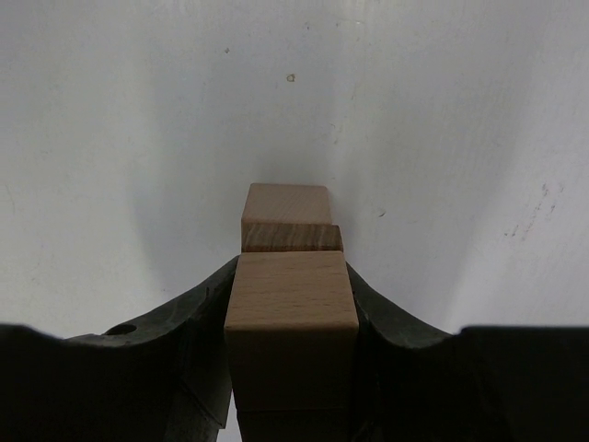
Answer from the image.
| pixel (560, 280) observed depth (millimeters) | 169 |
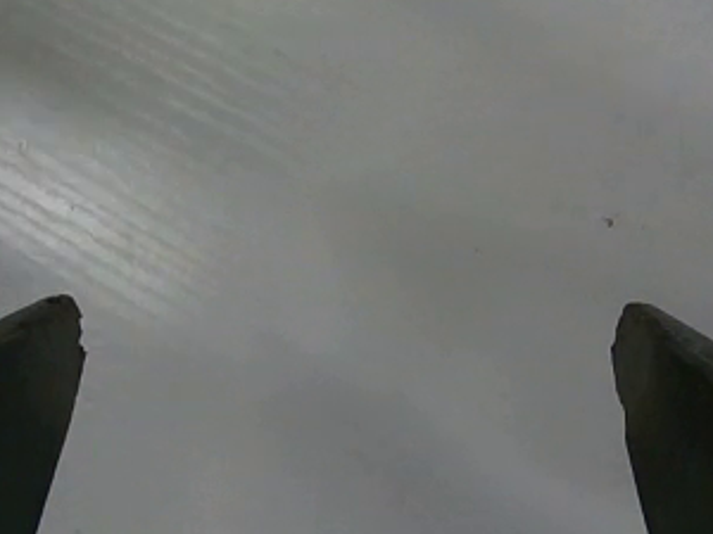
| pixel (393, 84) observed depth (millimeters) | 226 |
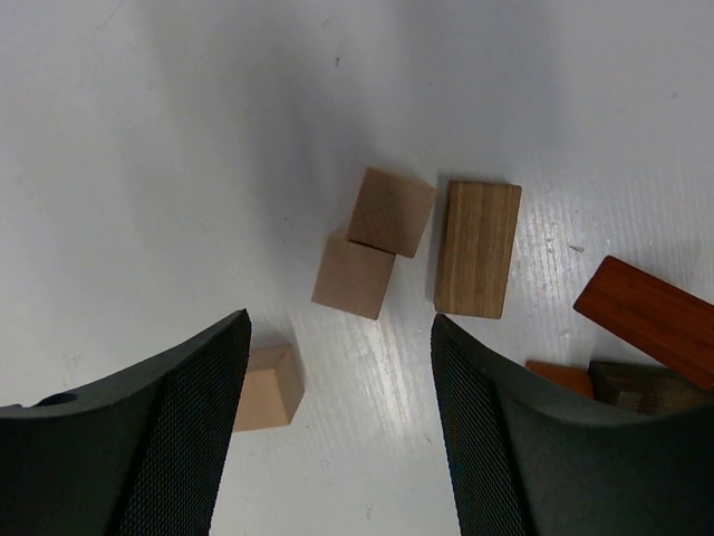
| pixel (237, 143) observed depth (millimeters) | 206 |
